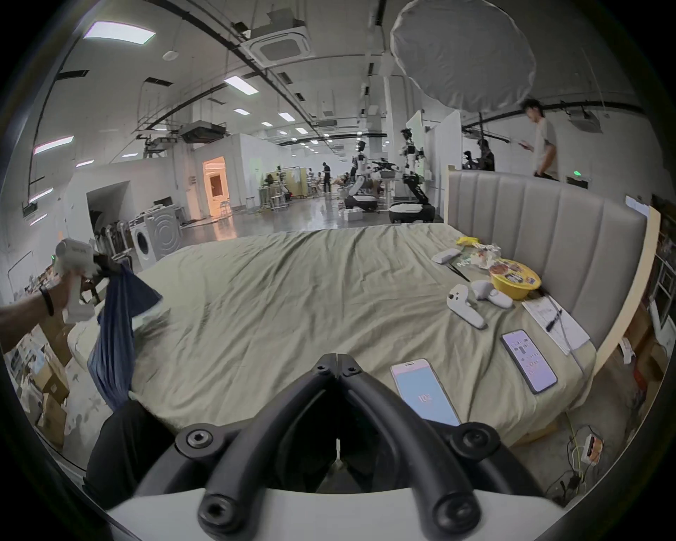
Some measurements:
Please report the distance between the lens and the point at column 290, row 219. around 4.3 meters
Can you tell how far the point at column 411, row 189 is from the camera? around 2.8 meters
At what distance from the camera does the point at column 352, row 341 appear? around 0.4 meters
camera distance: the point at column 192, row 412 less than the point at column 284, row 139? yes
